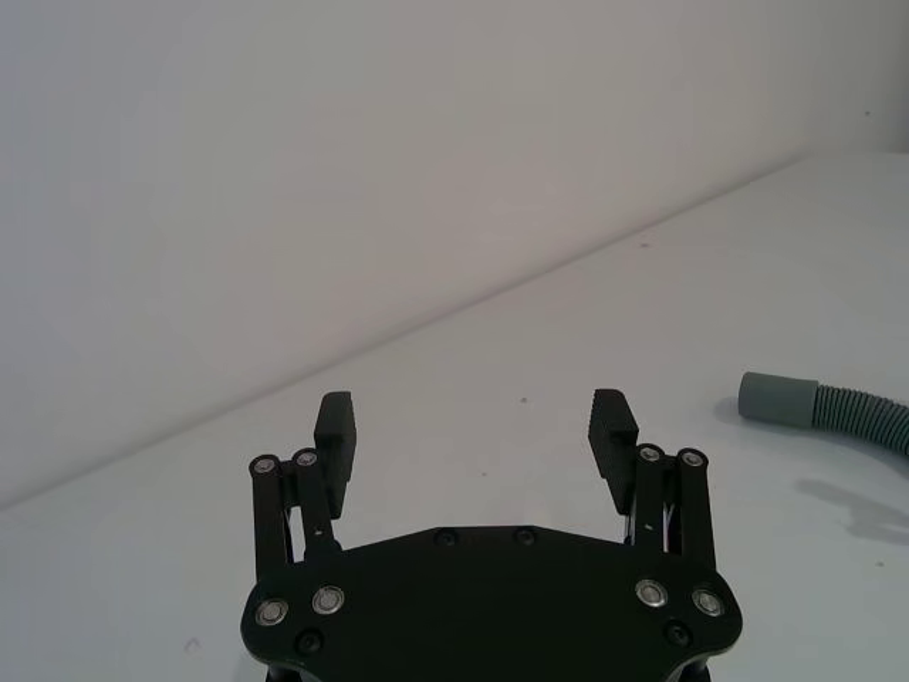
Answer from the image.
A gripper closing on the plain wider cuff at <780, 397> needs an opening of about 3.0 centimeters.
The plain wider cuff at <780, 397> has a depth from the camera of 34.7 centimeters.
